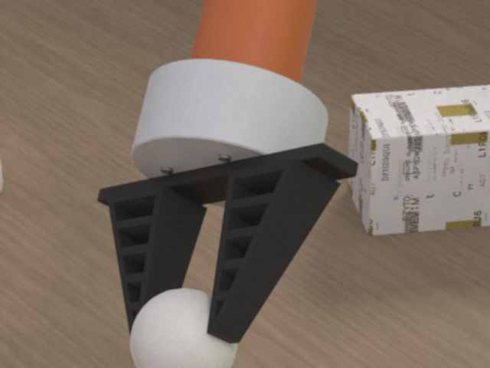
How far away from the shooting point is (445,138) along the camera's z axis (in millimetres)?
1113

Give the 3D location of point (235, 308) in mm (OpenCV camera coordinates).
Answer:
(-3, 45, 627)

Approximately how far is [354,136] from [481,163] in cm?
9.0

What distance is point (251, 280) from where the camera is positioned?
627mm

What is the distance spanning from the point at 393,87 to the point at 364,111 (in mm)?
207

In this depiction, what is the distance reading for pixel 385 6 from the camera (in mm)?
1483

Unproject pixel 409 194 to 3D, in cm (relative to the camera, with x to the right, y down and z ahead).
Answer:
(10.7, 0.7, 112.9)

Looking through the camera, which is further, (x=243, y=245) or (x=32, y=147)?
(x=32, y=147)

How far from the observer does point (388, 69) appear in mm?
1370

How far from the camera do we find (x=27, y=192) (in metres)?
1.194

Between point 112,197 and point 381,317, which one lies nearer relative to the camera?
point 112,197

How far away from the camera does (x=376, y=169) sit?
3.663 feet

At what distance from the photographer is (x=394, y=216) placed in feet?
3.724

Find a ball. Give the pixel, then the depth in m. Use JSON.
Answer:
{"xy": [178, 333], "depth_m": 0.628}

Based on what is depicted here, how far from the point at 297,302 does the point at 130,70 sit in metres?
0.362

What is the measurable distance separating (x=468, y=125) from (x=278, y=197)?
0.519m

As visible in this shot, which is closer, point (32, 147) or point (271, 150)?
point (271, 150)

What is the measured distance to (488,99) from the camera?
115.6 cm
